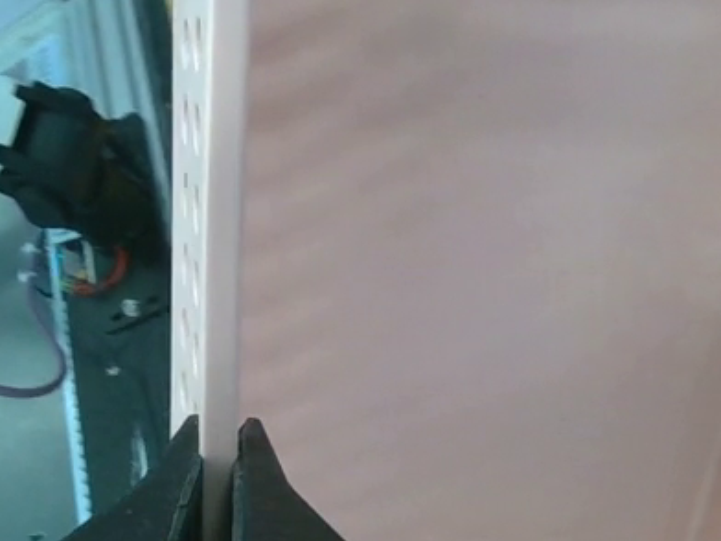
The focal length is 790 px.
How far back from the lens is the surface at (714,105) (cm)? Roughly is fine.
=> Roughly 24 cm
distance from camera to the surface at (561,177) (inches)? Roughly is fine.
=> Roughly 9 in
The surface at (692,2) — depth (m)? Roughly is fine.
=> Roughly 0.22 m
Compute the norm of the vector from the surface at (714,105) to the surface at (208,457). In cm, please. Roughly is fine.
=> Roughly 19 cm
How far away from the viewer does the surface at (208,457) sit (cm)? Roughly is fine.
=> Roughly 12 cm
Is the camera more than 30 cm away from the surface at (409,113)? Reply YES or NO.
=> NO
